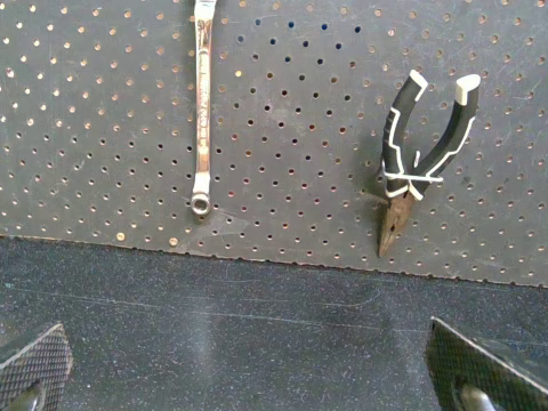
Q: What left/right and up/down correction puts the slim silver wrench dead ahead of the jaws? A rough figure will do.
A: left by 4cm; up by 6cm
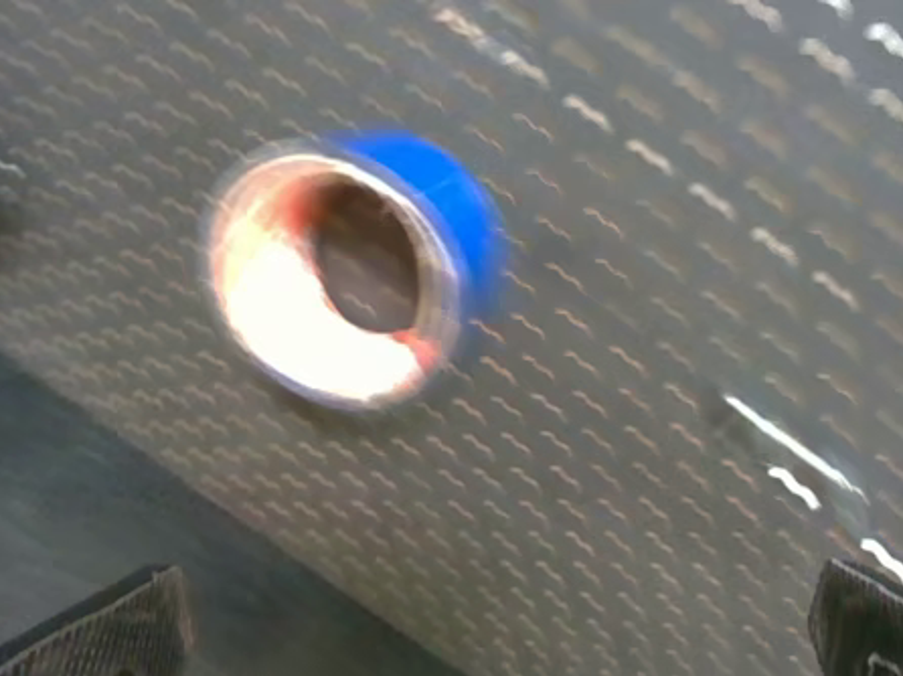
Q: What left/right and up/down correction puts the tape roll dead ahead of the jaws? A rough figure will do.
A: left by 4cm; up by 3cm
